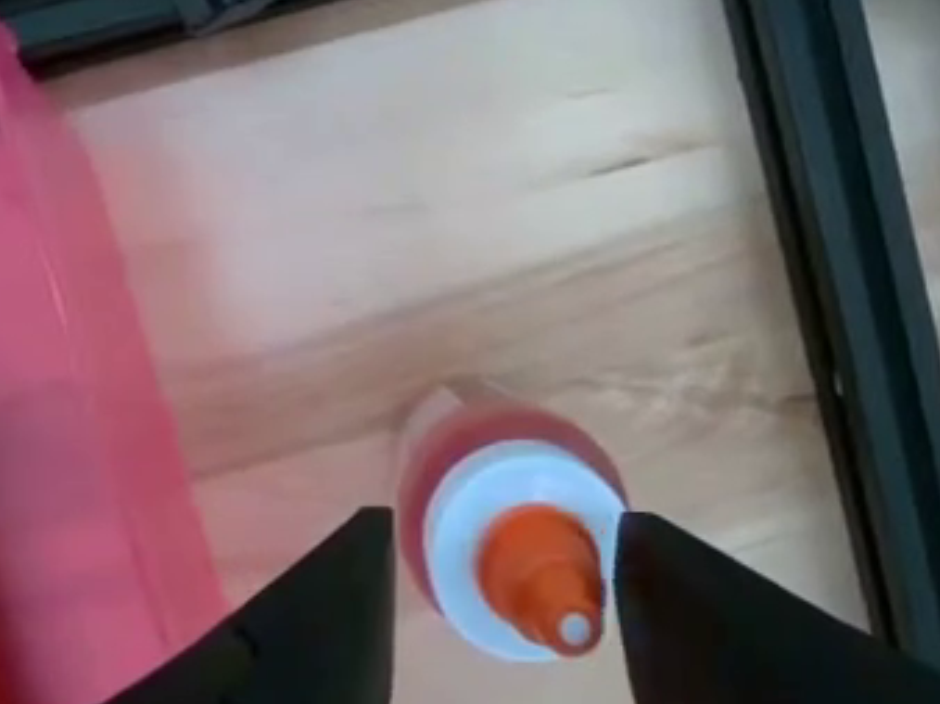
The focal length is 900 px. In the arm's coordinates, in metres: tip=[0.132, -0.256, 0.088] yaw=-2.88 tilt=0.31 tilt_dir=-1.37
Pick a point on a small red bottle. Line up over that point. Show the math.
Small red bottle: pixel (513, 557)
Spot straight below the gripper: (510, 546)
Gap right in the picture ~ 0.000 m
Gap up in the picture ~ -0.001 m
Picture right, in the arm's axes = (cos(yaw), sin(yaw)) = (cos(-2.88), sin(-2.88)) = (-0.966, -0.259)
Picture up, in the arm's axes = (-sin(yaw), cos(yaw)) = (0.259, -0.966)
Move = gap right * picture right + gap up * picture up = 0.000 * (-0.966, -0.259) + (-0.001) * (0.259, -0.966) = (0.000, 0.001) m
Target = tip + move = (0.132, -0.256) + (0.000, 0.001) = (0.132, -0.255) m
Distance to move = sqrt(0.000**2 + 0.001**2) = 0.001 m
Lined up already (within 0.02 m)? 0.001 < 0.02, so yes
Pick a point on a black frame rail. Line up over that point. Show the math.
Black frame rail: pixel (841, 307)
Spot straight below the gripper: (510, 546)
Gap right in the picture ~ 0.082 m
Gap up in the picture ~ 0.033 m
Picture right, in the arm's axes = (cos(yaw), sin(yaw)) = (cos(-2.88), sin(-2.88)) = (-0.966, -0.259)
Picture up, in the arm's axes = (-sin(yaw), cos(yaw)) = (0.259, -0.966)
Move = gap right * picture right + gap up * picture up = 0.082 * (-0.966, -0.259) + 0.033 * (0.259, -0.966) = (-0.071, -0.053) m
Target = tip + move = (0.132, -0.256) + (-0.071, -0.053) = (0.061, -0.309) m
Distance to move = sqrt((-0.071)**2 + (-0.053)**2) = 0.089 m
Lined up already (within 0.02 m)? 0.089 >= 0.02, so no
